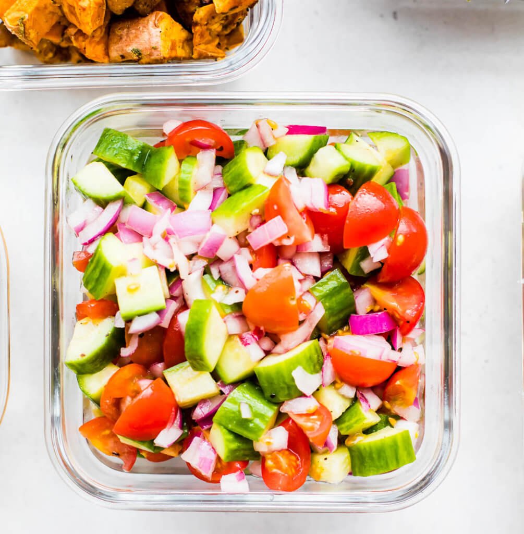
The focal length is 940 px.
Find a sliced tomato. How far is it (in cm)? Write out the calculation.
Position in the image: (405, 247)
Edge pixels: (392, 281), (417, 213)
Apparent size = sqrt((417 - 392)^2 + (281 - 213)^2) = 72 px
Physical size ≈ 2.6 cm
Distance from the camera = focal length * physical size / apparent size = 940 * 2.6 / 72 = 33.9 cm
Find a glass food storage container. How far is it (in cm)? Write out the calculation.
Position in the image: (436, 282)
Edge pixels: (64, 477), (445, 131)
Apparent size = sqrt((445 - 64)^2 + (477 - 131)^2) = 515 px
Physical size ≈ 20.1 cm
Distance from the camera = focal length * physical size / apparent size = 940 * 20.1 / 515 = 36.7 cm
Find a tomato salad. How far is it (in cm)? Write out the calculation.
Position in the image: (252, 303)
Edge pixels: (113, 130), (356, 474)
Apparent size = sqrt((356 - 113)^2 + (474 - 130)^2) = 421 px
Physical size ≈ 15.4 cm
Distance from the camera = focal length * physical size / apparent size = 940 * 15.4 / 421 = 34.4 cm
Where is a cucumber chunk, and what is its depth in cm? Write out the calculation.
Position in the image: (204, 336)
Edge pixels: (203, 370), (205, 300)
Apparent size = sqrt((205 - 203)^2 + (370 - 300)^2) = 70 px
Physical size ≈ 2.4 cm
Distance from the camera = focal length * physical size / apparent size = 940 * 2.4 / 70 = 32.2 cm
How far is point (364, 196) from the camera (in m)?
0.336
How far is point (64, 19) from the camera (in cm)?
37.2
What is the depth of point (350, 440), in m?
0.348
